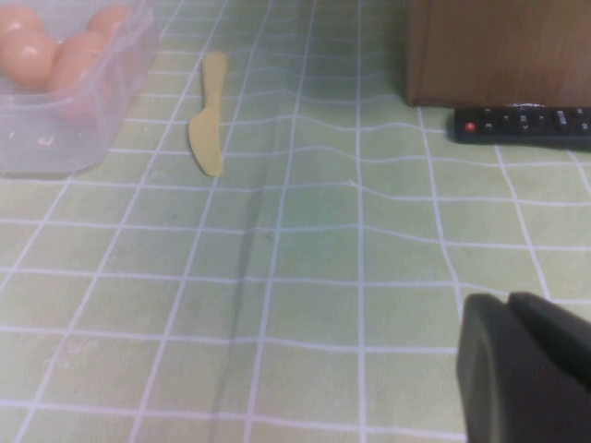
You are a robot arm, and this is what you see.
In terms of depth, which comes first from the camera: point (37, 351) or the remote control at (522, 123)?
point (37, 351)

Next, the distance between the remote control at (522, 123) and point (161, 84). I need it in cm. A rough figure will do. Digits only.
28

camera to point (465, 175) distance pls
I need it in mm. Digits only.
358

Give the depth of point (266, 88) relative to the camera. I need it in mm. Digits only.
456

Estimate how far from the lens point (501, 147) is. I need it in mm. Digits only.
380

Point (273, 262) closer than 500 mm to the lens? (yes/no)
yes

